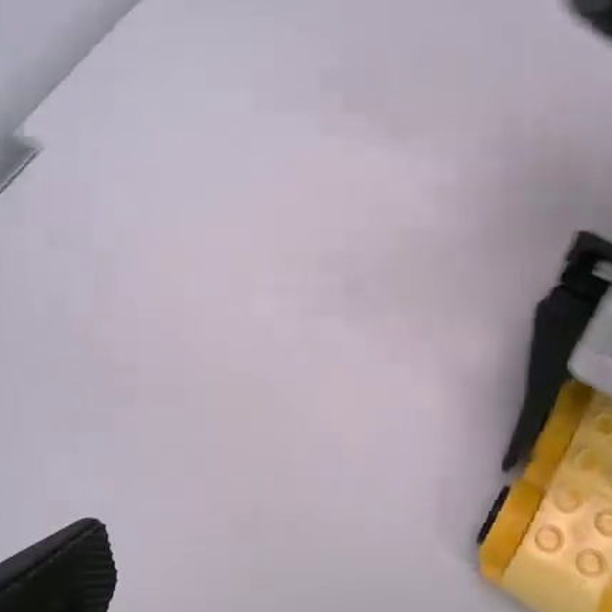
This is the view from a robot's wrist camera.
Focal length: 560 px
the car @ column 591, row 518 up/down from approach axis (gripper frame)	72 mm down
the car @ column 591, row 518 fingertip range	135 mm
